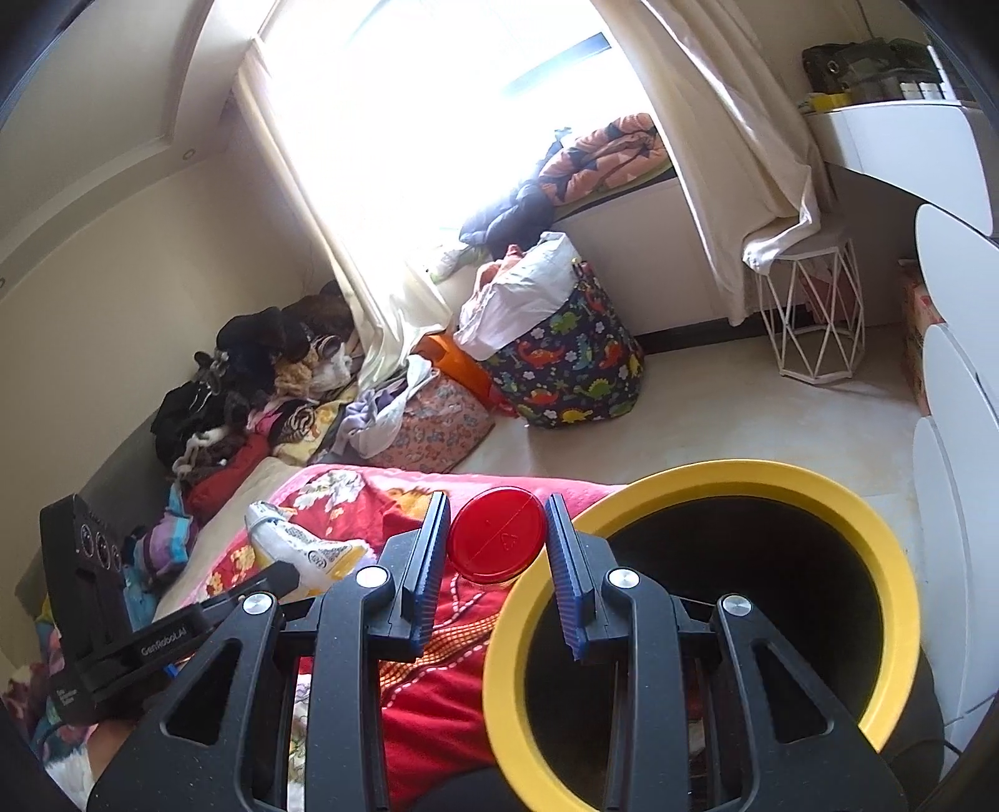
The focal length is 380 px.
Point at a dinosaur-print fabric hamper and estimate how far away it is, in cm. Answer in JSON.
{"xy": [577, 368], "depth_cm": 118.6}
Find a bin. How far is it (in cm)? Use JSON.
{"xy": [775, 534], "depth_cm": 22.0}
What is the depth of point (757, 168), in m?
0.703
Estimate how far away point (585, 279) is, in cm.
117.6
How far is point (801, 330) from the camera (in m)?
0.946
